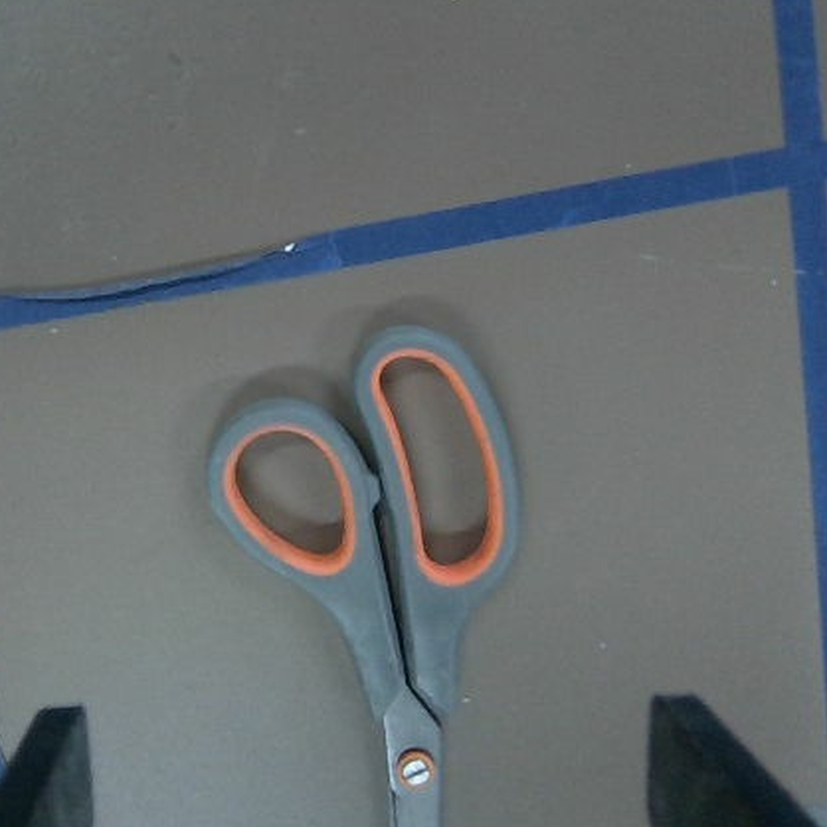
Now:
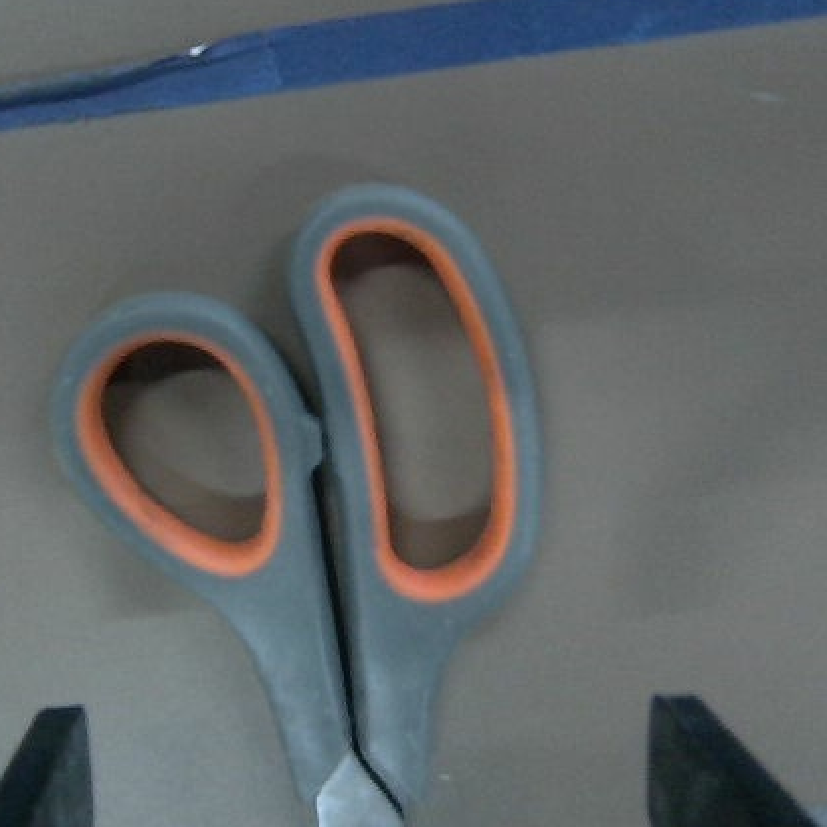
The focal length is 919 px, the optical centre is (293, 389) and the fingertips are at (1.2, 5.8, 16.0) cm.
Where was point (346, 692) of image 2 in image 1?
[401, 646]
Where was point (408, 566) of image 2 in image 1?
[437, 563]
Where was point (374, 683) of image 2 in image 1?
[418, 639]
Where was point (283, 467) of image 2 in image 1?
[356, 506]
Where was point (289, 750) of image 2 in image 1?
[365, 685]
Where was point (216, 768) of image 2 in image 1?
[316, 698]
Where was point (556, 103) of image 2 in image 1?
[517, 268]
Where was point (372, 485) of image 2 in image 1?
[412, 514]
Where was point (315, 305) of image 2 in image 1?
[372, 405]
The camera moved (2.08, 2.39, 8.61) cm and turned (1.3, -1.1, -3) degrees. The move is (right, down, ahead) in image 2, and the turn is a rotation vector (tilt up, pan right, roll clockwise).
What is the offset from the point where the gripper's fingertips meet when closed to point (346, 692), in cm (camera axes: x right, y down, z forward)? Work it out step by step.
Same point in image 1: (401, 646)
Lens distortion: small
Without the rotation = (401, 646) rotated by (-1.3, 1.1, 3) degrees = (405, 675)
Shift in x = 405 - 346 = 59 px
Pixels from centre = 405 - 293 = 112 px
Depth = (focal length * move right - pixels from centre * move ahead) / shift = (919 * 2.08 - 112 * 8.61) / 59 = (1911.52 - 964.32) / 59 = 947.2 / 59 = 16.1 cm
Right of the camera = (x - centre x) * depth / focal length = (346 - 293) * 16.1 / 919 = 0.9 cm
Down from the camera = (y - centre y) * depth / focal length = (692 - 389) * 16.1 / 919 = 5.3 cm
Offset = (right, down, depth) - fingertips = (0.9, 5.3, 16.1) - (1.2, 5.8, 16.0) = (-0.3, -0.5, 0.1) cm
Between the fingers? yes
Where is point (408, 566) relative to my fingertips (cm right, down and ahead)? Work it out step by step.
Same point in image 1: (437, 563)
Lens distortion: small
Without the rotation = (437, 563) rotated by (-1.3, 1.1, 3) degrees = (446, 593)
Shift in x = 446 - 408 = 38 px
Pixels from centre = 446 - 293 = 153 px
Depth = (focal length * move right - pixels from centre * move ahead) / shift = (919 * 2.08 - 153 * 8.61) / 38 = (1911.52 - 1317.33) / 38 = 594.19 / 38 = 15.6 cm
Right of the camera = (x - centre x) * depth / focal length = (408 - 293) * 15.6 / 919 = 2.0 cm
Down from the camera = (y - centre y) * depth / focal length = (566 - 389) * 15.6 / 919 = 3.0 cm
Offset = (right, down, depth) - fingertips = (2.0, 3.0, 15.6) - (1.2, 5.8, 16.0) = (0.8, -2.8, -0.4) cm
Between the fingers? no
